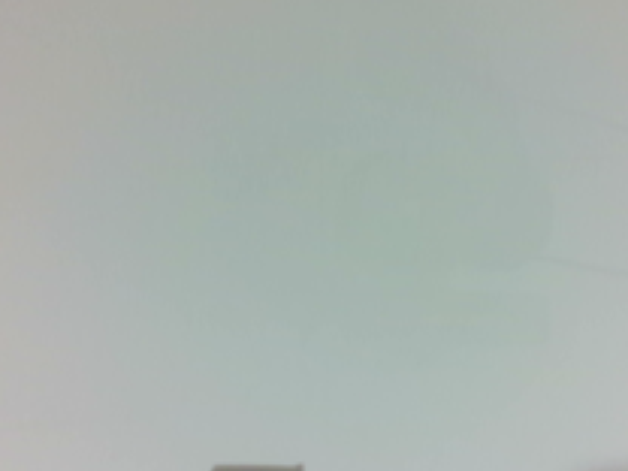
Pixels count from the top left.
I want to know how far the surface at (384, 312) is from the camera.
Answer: 0.336 m.
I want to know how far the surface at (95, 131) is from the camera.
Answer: 0.342 m.
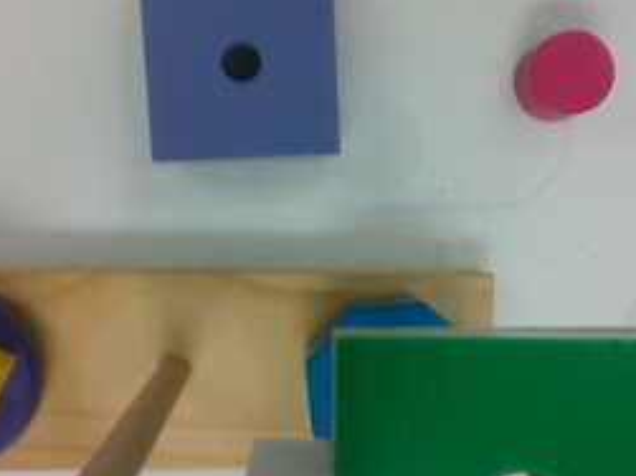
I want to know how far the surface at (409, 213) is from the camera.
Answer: 0.356 m.
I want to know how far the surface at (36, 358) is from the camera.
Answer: 0.329 m.
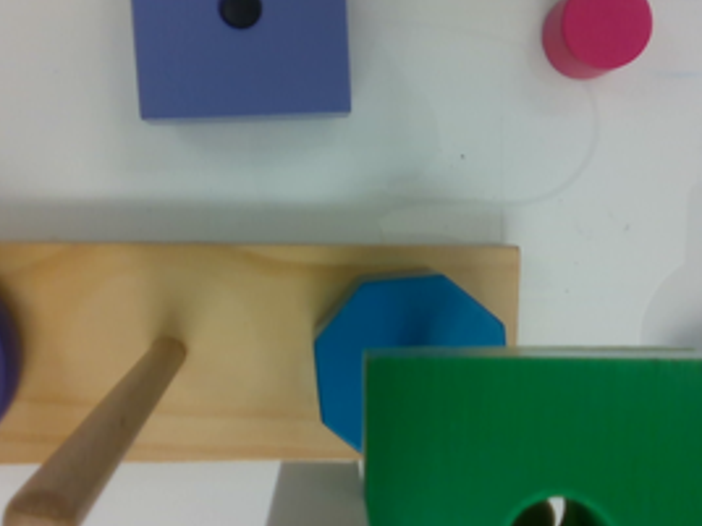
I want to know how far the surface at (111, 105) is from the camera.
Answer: 0.326 m.
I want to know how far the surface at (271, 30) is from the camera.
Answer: 0.300 m.
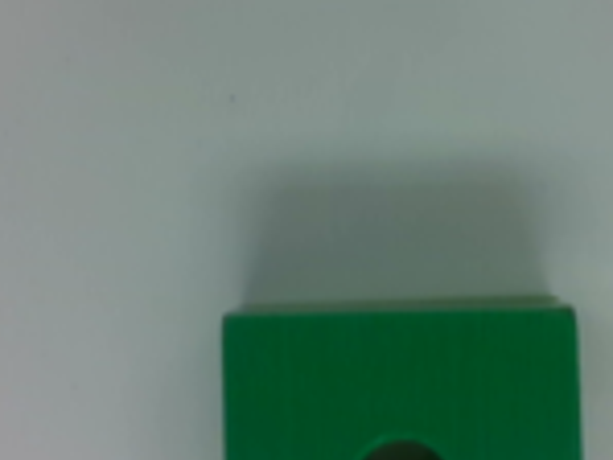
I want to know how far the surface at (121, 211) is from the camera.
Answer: 0.242 m.
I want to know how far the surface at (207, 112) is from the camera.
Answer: 0.241 m.
